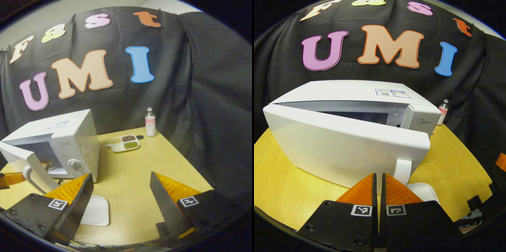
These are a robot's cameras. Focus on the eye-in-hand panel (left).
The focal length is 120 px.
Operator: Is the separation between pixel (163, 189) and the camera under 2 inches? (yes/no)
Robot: No
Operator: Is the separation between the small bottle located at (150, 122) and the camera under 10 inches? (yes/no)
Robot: No
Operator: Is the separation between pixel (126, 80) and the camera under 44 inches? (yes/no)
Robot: Yes
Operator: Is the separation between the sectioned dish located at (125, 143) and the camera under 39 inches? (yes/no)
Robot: Yes
